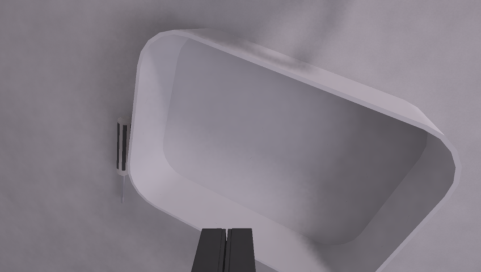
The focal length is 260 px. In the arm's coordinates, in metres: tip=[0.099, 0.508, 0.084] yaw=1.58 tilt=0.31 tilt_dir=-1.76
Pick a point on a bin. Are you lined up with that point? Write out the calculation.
Bin: pixel (283, 153)
Spot straight below the gripper: (276, 140)
Offset right in the picture ≈ 0.006 m
Offset up in the picture ≈ -0.011 m
Picture right, in the arm's axes = (cos(yaw), sin(yaw)) = (cos(1.58), sin(1.58)) = (-0.009, 1.000)
Picture up, in the arm's axes = (-sin(yaw), cos(yaw)) = (-1.000, -0.009)
Move = offset right × picture right + offset up × picture up = 0.006 × (-0.009, 1.000) + (-0.011) × (-1.000, -0.009) = (0.011, 0.006) m
Goal = tip + move = (0.099, 0.508) + (0.011, 0.006) = (0.110, 0.514) m
Length of the move = √(0.011² + 0.006²) = 0.013 m
Lined up (within 0.02 m)? 0.013 < 0.02, so yes
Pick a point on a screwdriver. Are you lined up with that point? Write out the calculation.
Screwdriver: pixel (123, 150)
Spot straight below the gripper: (276, 140)
Offset right in the picture ≈ -0.158 m
Offset up in the picture ≈ -0.026 m
Picture right, in the arm's axes = (cos(yaw), sin(yaw)) = (cos(1.58), sin(1.58)) = (-0.009, 1.000)
Picture up, in the arm's axes = (-sin(yaw), cos(yaw)) = (-1.000, -0.009)
Move = offset right × picture right + offset up × picture up = -0.158 × (-0.009, 1.000) + (-0.026) × (-1.000, -0.009) = (0.027, -0.158) m
Goal = tip + move = (0.099, 0.508) + (0.027, -0.158) = (0.126, 0.350) m
Length of the move = √(0.027² + (-0.158)²) = 0.160 m
Lined up (within 0.02 m)? 0.160 ≥ 0.02, so no
